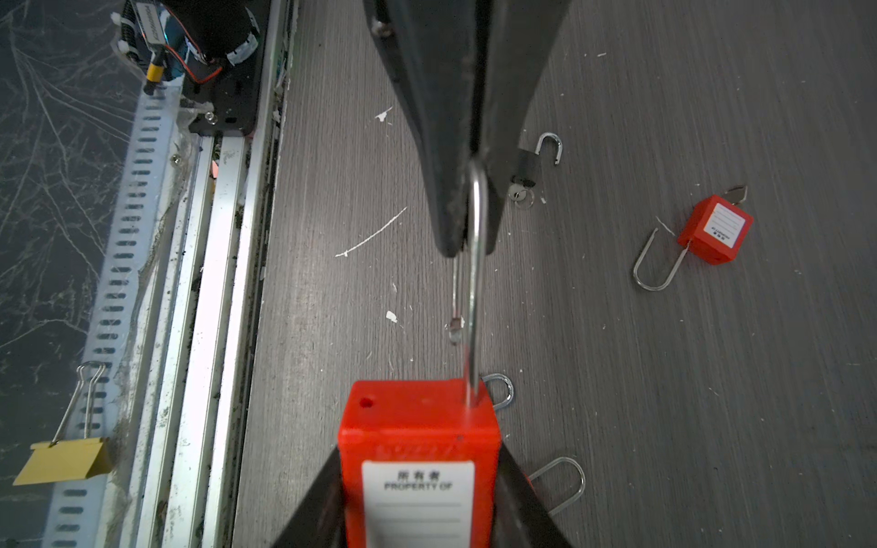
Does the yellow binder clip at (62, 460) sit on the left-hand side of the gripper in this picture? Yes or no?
Yes
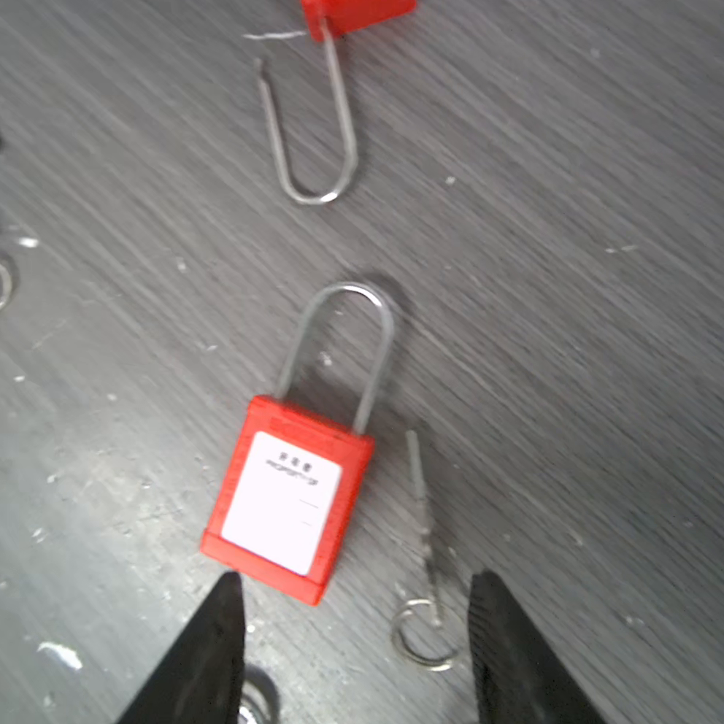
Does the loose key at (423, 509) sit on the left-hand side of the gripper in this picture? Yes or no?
No
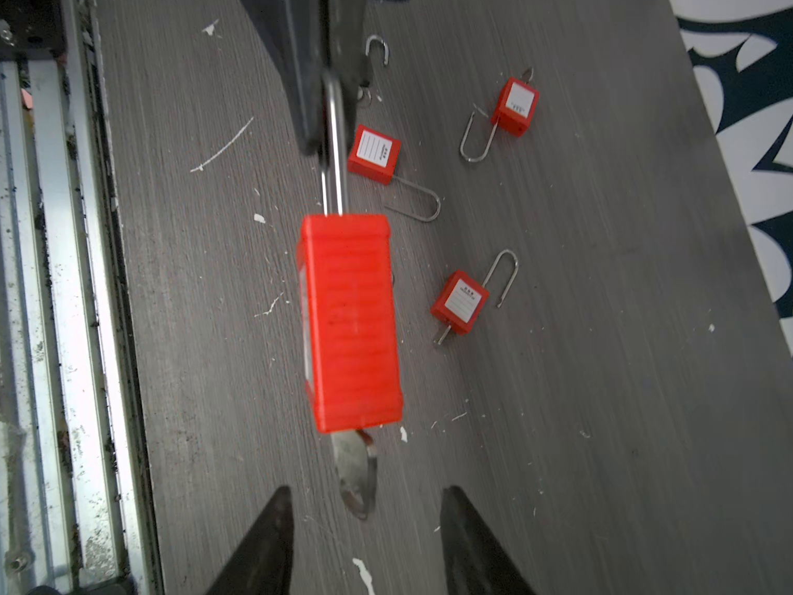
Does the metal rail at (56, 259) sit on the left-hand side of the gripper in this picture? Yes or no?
Yes
